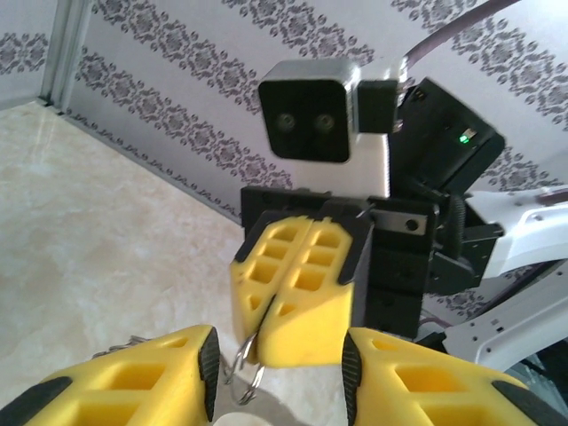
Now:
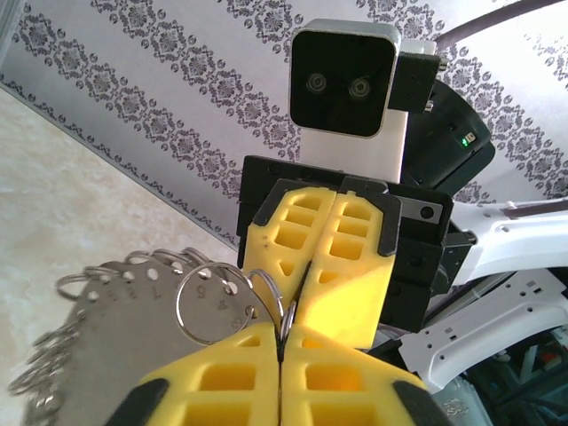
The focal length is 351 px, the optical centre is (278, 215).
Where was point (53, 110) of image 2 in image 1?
[112, 135]
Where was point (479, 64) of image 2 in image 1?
[522, 35]
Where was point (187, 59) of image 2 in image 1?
[221, 73]
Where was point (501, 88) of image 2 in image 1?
[552, 56]
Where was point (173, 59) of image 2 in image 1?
[208, 75]
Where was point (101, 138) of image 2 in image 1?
[153, 155]
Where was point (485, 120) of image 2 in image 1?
[535, 94]
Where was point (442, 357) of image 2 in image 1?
[489, 349]
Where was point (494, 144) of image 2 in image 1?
[549, 118]
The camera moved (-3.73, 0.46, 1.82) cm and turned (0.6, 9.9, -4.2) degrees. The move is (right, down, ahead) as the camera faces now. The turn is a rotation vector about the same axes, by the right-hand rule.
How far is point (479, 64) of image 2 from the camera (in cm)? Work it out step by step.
In image 1: (522, 35)
Lens distortion: small
With the camera's turn undone = (522, 35) rotated by (-0.6, -9.9, 4.2) degrees = (451, 71)
Parallax in x = 451 - 479 = -28 px
Pixels from centre = 451 - 278 = 173 px
Depth = (focal length * move right - pixels from centre * move ahead) / parallax = (351 * (-3.73) - 173 * 1.82) / (-28) = (-1309.23 - 314.86) / (-28) = -1624.09 / (-28) = 58.0 cm
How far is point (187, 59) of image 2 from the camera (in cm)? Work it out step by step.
In image 1: (221, 73)
Lens distortion: small
With the camera's turn undone = (221, 73) rotated by (-0.6, -9.9, 4.2) degrees = (168, 65)
Parallax in x = 168 - 187 = -19 px
Pixels from centre = 168 - 278 = -110 px
Depth = (focal length * move right - pixels from centre * move ahead) / parallax = (351 * (-3.73) - (-110) * 1.82) / (-19) = (-1309.23 - (-200.2)) / (-19) = -1109.03 / (-19) = 58.4 cm
